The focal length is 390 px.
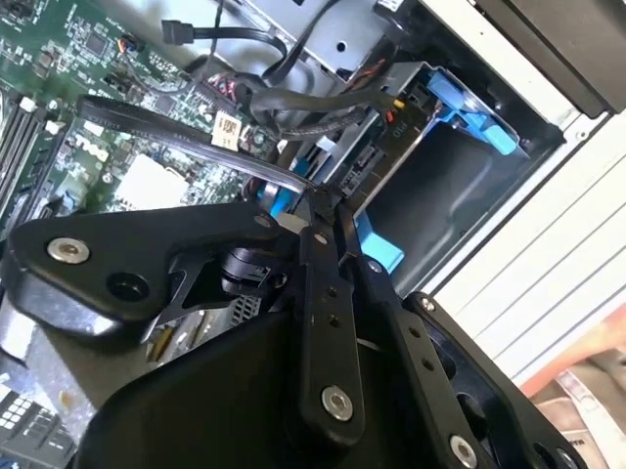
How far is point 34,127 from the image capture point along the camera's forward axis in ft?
0.914

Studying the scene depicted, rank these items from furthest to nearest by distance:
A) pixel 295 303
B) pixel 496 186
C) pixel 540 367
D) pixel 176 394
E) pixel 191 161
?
pixel 540 367
pixel 191 161
pixel 496 186
pixel 295 303
pixel 176 394

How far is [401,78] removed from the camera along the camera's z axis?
17.3 cm

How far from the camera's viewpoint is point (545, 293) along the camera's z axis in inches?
15.44

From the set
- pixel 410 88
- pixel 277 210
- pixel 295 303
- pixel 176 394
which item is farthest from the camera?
pixel 277 210

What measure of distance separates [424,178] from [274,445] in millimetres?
222

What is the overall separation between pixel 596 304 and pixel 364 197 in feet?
1.176

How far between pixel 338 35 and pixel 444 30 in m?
0.063

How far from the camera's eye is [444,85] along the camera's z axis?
0.158 metres

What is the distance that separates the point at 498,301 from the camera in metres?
0.395

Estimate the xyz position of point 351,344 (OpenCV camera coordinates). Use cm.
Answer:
(0.8, 2.3, 7.9)

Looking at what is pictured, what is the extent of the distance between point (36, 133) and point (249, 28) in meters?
0.171

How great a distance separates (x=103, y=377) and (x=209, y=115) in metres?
0.258

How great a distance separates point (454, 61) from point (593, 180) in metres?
0.264

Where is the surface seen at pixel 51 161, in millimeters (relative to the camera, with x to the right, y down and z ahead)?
(-204, -56, 301)

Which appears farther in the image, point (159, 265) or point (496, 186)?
point (496, 186)

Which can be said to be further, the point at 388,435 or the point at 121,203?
the point at 121,203

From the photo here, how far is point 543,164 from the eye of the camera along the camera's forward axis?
0.165 m

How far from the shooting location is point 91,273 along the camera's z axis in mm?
67

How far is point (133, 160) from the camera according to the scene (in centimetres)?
29.8

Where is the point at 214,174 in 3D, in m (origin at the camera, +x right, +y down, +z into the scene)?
(-0.078, -0.048, 0.312)

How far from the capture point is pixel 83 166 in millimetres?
307

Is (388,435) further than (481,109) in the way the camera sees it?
No
